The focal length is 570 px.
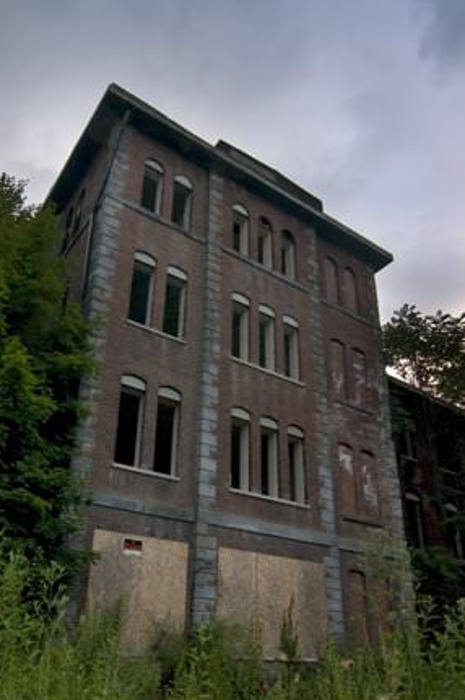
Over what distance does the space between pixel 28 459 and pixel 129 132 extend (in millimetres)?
11875

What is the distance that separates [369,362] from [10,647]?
19.2 meters

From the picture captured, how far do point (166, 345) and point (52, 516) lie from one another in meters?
6.44

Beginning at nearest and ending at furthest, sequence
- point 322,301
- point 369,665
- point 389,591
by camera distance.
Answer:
point 389,591, point 369,665, point 322,301

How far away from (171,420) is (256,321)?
16.0ft

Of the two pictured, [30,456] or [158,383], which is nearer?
[30,456]

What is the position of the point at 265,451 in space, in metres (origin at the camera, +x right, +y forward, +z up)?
(1.01, 17.00, -3.10)

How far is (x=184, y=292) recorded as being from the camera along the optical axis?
17.4 m

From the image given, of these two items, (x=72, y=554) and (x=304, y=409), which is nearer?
(x=72, y=554)

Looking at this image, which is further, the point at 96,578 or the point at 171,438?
the point at 171,438

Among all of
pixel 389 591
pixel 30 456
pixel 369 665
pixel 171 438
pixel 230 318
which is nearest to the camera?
pixel 389 591

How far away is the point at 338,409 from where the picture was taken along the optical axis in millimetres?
19279

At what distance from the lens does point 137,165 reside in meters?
18.1

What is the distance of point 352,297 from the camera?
74.3ft

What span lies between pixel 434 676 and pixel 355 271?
63.7ft

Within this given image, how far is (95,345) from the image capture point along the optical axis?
14.2 m

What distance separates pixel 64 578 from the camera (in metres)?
10.7

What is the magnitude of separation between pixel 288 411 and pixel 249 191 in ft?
27.9

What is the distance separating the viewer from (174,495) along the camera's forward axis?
45.7ft

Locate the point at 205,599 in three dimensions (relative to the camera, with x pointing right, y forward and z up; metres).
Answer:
(-0.63, 12.83, -5.86)

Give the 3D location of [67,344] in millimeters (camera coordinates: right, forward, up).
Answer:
(-3670, 12653, 112)

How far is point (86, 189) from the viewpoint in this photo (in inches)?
755

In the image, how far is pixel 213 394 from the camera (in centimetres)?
1595
